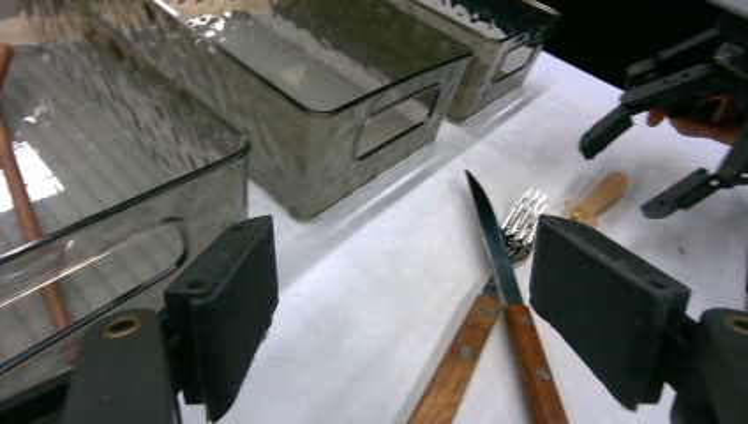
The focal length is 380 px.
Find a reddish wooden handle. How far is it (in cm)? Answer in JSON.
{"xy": [438, 405], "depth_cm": 16.4}
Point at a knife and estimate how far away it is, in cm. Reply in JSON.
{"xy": [540, 393], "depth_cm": 17.5}
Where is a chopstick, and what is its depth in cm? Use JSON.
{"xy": [16, 186], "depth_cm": 19.8}
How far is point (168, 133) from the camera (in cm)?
19.9
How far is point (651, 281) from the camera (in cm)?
6.8
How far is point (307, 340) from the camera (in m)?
0.182
